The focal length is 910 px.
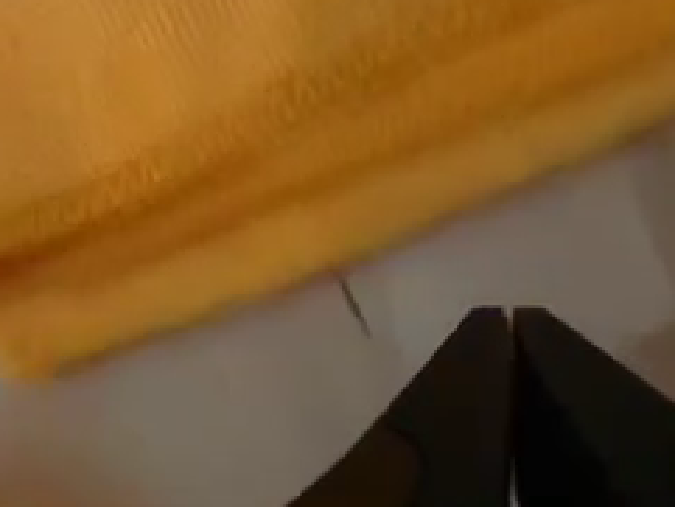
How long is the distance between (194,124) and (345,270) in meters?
0.032

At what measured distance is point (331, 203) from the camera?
5.01 inches

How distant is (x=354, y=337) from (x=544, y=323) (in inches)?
1.66

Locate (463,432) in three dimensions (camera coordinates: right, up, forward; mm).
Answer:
(10, -14, 72)

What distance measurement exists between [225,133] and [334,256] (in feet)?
0.081

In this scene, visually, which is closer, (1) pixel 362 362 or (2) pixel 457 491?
(2) pixel 457 491

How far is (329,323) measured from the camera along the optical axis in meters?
0.136

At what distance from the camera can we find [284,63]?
116 mm

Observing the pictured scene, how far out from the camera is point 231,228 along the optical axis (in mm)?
130

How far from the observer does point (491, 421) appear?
2.93 inches

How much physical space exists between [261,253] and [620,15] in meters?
0.059

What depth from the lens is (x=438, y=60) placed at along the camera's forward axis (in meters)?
0.115

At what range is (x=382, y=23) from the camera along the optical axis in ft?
0.372

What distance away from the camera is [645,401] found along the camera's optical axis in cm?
7.7

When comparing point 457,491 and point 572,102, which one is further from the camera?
point 572,102

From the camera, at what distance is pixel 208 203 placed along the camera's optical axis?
126 mm

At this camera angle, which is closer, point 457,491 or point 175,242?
point 457,491

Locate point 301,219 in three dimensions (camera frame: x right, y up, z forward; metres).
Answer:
(-0.005, 0.005, 0.129)

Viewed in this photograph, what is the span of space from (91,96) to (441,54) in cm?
4.6

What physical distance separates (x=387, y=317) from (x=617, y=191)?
38 mm

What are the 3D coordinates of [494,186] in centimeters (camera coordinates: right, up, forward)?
(2.2, 0.9, 12.5)
